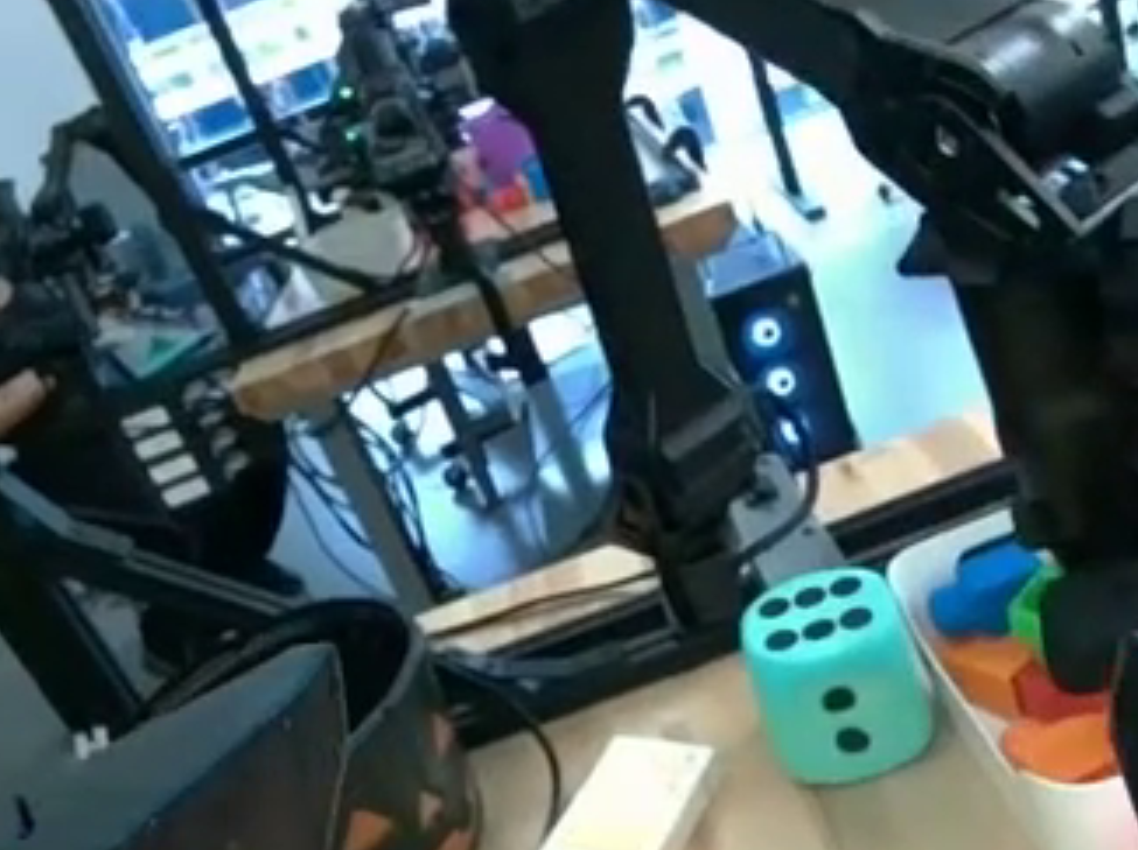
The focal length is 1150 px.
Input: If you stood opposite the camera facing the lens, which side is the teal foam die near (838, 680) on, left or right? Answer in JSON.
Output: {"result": "left"}
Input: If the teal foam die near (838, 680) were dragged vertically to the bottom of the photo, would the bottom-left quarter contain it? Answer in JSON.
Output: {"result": "no"}
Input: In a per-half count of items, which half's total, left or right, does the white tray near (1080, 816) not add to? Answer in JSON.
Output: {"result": "left"}
